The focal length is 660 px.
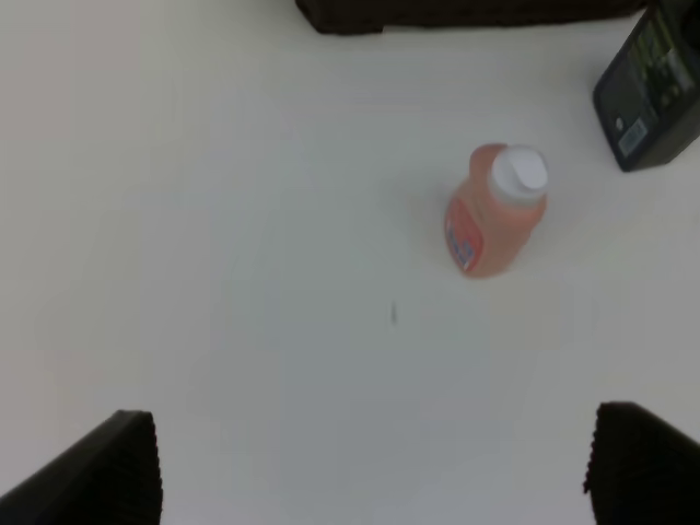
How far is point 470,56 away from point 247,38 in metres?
0.153

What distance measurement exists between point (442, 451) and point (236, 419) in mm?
116

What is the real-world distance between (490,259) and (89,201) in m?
0.245

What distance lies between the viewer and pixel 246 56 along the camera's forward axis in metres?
0.453

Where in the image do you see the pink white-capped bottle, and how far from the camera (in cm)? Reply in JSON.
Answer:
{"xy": [492, 213], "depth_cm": 32.7}

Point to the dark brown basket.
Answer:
(459, 12)

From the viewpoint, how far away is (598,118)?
445mm

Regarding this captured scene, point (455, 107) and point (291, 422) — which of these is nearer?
point (291, 422)

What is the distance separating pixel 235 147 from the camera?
42.9cm

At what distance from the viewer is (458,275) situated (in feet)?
1.330

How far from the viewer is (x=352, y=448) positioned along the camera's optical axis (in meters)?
0.369

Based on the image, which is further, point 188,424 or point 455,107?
point 455,107

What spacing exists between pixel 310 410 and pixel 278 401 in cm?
1.9

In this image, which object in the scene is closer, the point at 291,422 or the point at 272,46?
the point at 291,422

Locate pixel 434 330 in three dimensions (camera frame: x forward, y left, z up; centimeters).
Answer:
(39.3, -5.0, -4.3)

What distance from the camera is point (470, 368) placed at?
38.7cm

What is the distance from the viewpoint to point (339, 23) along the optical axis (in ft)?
1.469

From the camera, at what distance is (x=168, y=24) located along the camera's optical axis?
0.459m

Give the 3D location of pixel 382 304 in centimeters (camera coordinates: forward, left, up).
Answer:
(39.7, -2.0, -2.8)

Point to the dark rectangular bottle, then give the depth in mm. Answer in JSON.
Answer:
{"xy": [653, 92], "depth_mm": 378}
